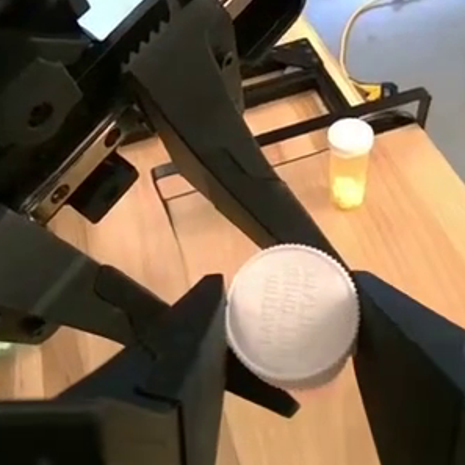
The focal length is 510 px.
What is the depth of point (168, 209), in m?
0.361
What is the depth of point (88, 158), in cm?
12.2
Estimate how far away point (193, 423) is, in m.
0.065
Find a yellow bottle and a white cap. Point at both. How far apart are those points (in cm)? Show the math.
Yellow bottle: pixel (349, 133), depth ≈ 30.2 cm
White cap: pixel (290, 295), depth ≈ 9.6 cm
Difference across the image ≈ 8.1 cm
Depth difference = 30.2 − 9.6 = 20.6 cm
Straight-line distance = √(difference across the image² + depth difference²) = √(8.1² + 20.6²) = 22.1 cm
